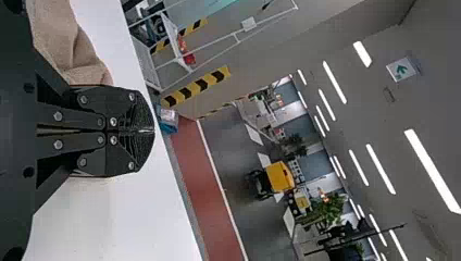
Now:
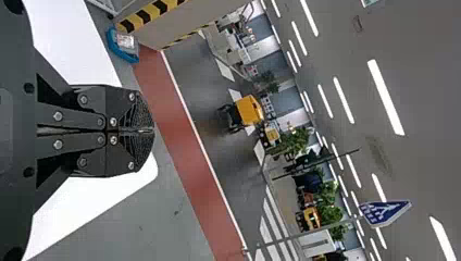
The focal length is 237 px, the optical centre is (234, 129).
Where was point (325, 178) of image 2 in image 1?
[365, 255]
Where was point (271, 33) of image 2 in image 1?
[297, 98]
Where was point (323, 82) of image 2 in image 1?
[355, 148]
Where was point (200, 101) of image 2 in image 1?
[230, 167]
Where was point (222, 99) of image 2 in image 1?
[251, 164]
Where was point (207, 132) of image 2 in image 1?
[235, 199]
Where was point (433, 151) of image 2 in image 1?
out of view
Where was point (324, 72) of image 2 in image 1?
[357, 139]
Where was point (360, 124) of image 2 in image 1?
[402, 195]
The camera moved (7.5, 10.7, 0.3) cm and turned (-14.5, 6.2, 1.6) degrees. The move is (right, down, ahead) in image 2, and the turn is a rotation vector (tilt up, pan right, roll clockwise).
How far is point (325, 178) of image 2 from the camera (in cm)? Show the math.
In image 1: (365, 255)
Lens distortion: small
Corrected for the turn = (365, 255) rotated by (14.5, -6.2, -1.6) degrees = (326, 179)
Shift in x = 326 - 325 = 1 px, too small to triangulate
Estimated depth ≈ 1277.9 cm
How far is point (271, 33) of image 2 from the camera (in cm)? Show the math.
In image 1: (297, 98)
Lens distortion: small
Corrected for the turn = (297, 98) rotated by (14.5, -6.2, -1.6) degrees = (272, 33)
Shift in x = 272 - 271 = 1 px, too small to triangulate
Estimated depth ≈ 1350.1 cm
